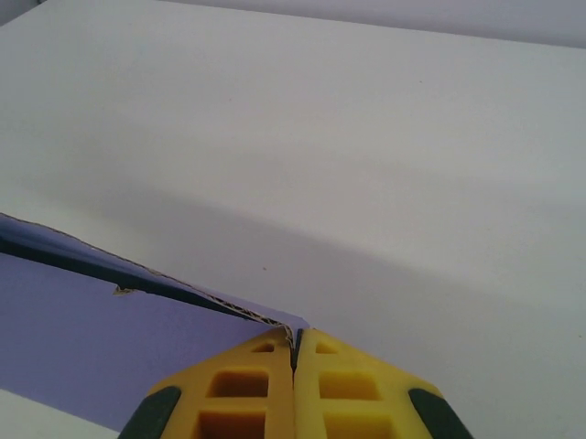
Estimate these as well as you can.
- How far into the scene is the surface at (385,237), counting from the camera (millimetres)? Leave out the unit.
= 256
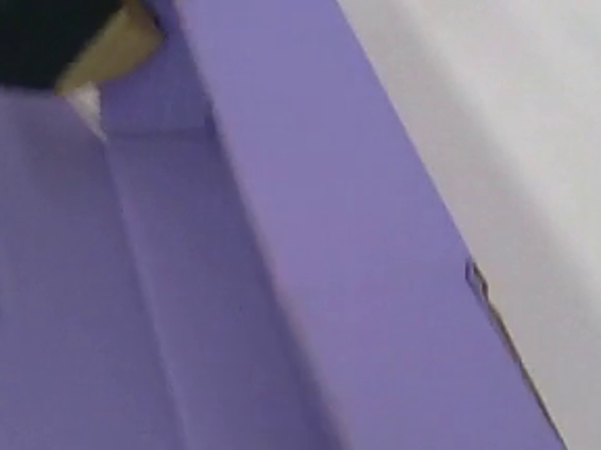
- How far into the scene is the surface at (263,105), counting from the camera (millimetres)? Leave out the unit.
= 164
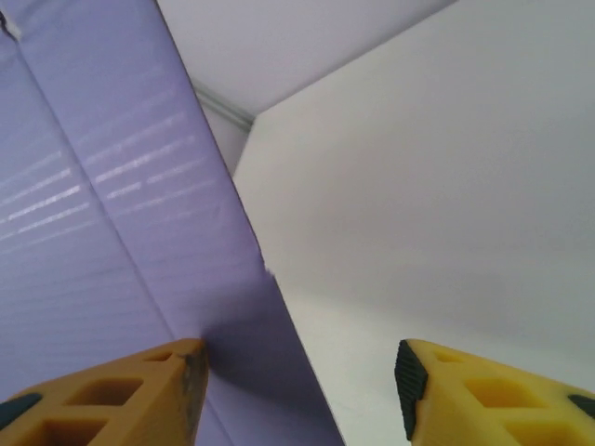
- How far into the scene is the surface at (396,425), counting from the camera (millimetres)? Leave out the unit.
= 302
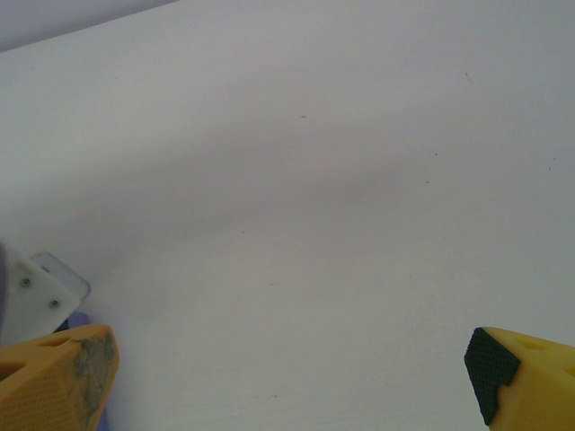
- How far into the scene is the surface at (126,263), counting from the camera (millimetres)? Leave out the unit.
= 312
